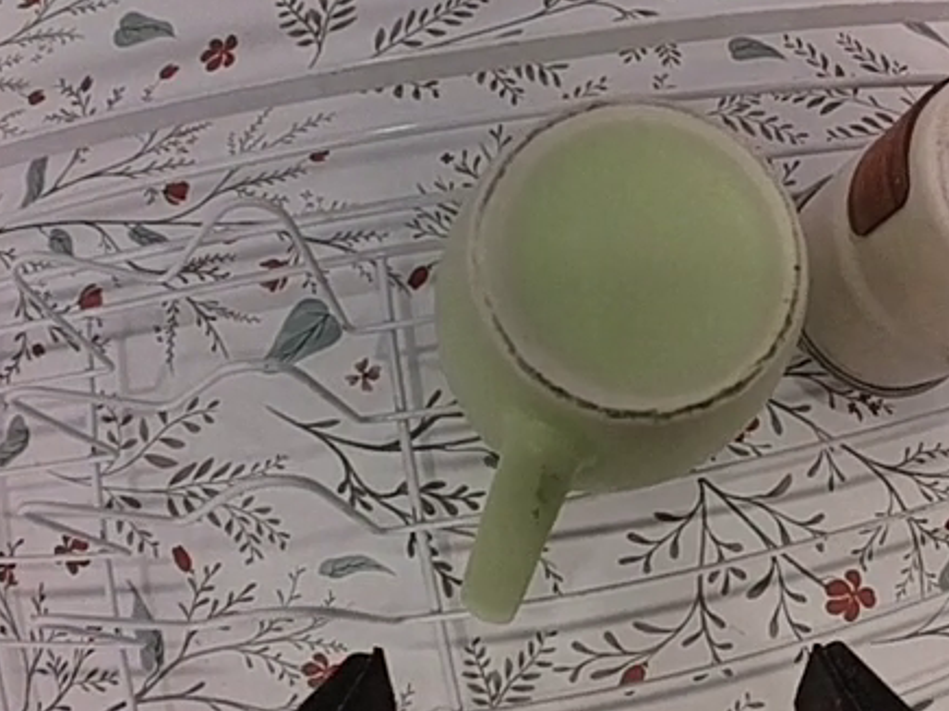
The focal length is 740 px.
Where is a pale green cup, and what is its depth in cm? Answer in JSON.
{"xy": [622, 267], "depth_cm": 12.0}
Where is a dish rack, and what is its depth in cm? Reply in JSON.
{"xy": [62, 426], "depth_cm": 22.5}
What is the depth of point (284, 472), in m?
0.230
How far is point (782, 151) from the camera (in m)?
0.269
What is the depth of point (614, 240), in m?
0.121
